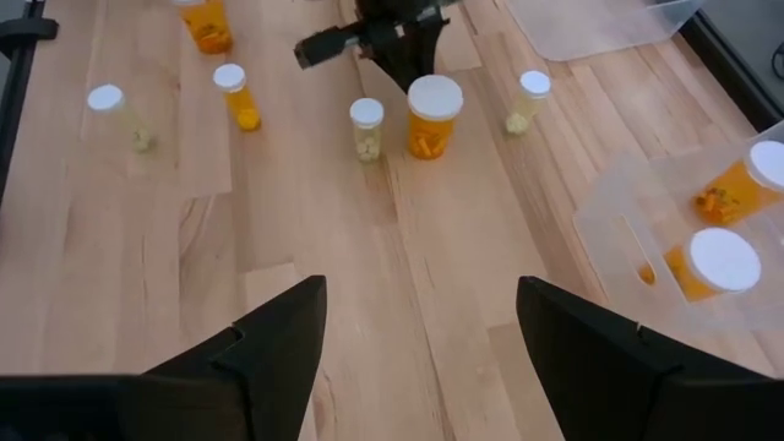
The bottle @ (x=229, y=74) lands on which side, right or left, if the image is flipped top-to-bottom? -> left
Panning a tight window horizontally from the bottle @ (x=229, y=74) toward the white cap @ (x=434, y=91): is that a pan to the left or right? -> right
